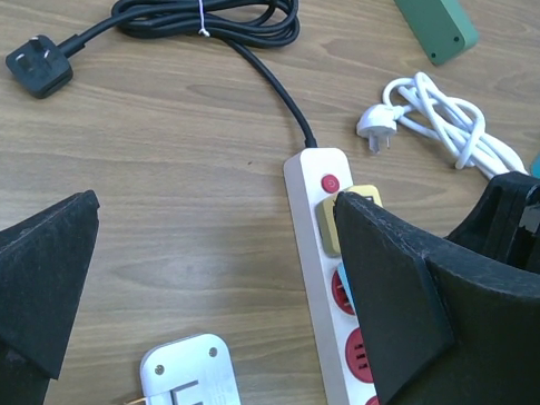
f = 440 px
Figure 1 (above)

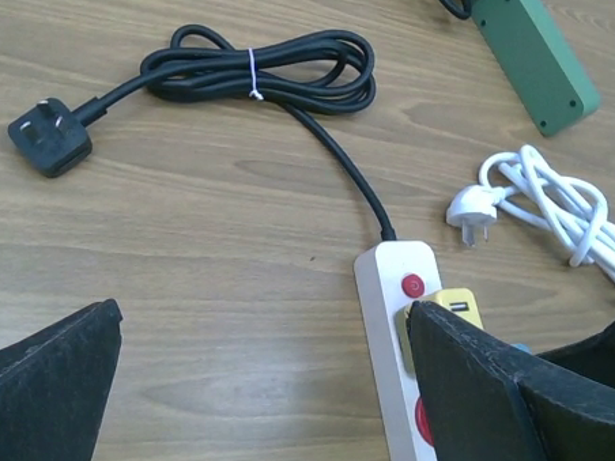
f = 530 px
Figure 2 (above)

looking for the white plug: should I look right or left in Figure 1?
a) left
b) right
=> b) right
